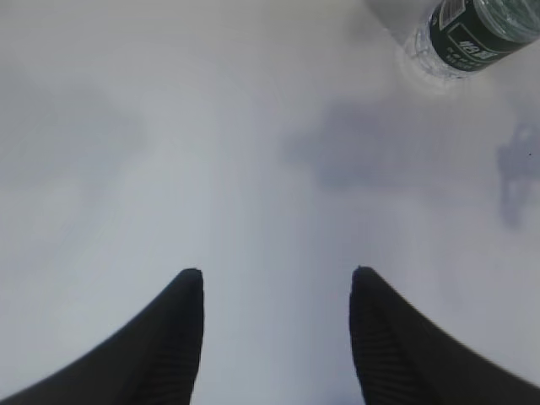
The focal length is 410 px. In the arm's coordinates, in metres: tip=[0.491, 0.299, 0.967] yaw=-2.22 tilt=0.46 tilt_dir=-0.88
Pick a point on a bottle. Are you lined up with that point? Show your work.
Bottle: at (466, 35)
Spot straight below the gripper: (246, 250)
Offset right in the picture ≈ 0.135 m
Offset up in the picture ≈ 0.141 m
Picture right, in the arm's axes = (cos(yaw), sin(yaw)) = (cos(-2.22), sin(-2.22)) = (-0.605, -0.797)
Picture up, in the arm's axes = (-sin(yaw), cos(yaw)) = (0.797, -0.605)
Move = offset right × picture right + offset up × picture up = 0.135 × (-0.605, -0.797) + 0.141 × (0.797, -0.605) = (0.031, -0.193) m
Goal = tip + move = (0.491, 0.299) + (0.031, -0.193) = (0.522, 0.106) m
Distance to move = √(0.031² + (-0.193)²) = 0.195 m
Lined up (within 0.02 m)? 0.195 ≥ 0.02, so no
